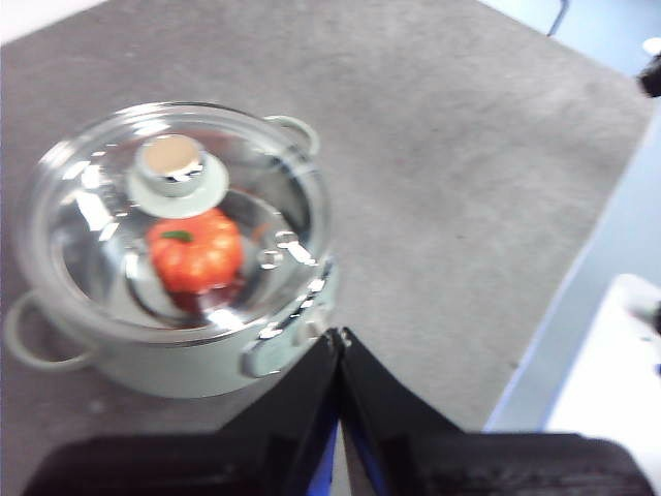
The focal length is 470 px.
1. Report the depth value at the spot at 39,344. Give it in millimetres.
451mm
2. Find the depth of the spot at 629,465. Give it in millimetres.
53mm
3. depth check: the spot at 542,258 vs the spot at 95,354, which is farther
the spot at 542,258
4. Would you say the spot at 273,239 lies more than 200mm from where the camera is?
yep
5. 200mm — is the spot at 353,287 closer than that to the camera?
nope
